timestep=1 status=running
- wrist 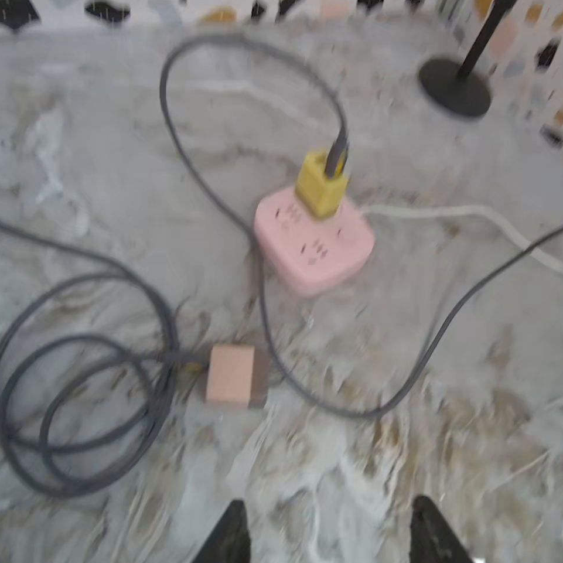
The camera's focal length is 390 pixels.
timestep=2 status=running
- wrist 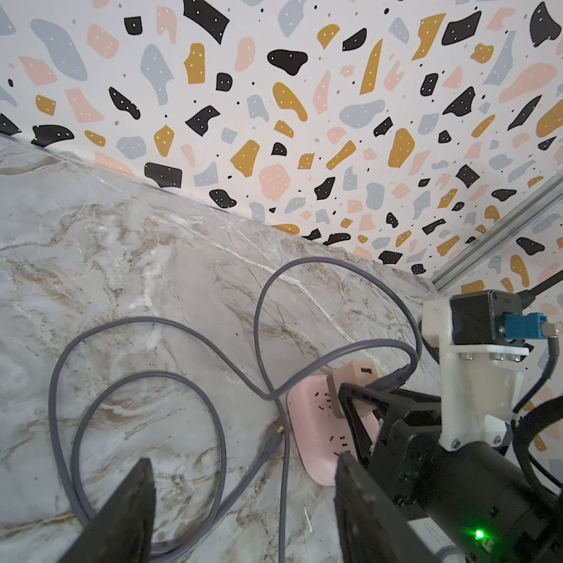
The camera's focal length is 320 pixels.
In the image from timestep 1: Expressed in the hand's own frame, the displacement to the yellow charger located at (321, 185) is 6 mm left, 13 mm up and 282 mm forward.
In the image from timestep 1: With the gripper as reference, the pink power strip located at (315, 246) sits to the left.
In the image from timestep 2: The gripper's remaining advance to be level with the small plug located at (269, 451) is 142 mm.
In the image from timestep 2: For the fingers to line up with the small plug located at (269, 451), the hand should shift 25 mm right.
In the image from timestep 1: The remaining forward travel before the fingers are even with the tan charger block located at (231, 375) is 173 mm.
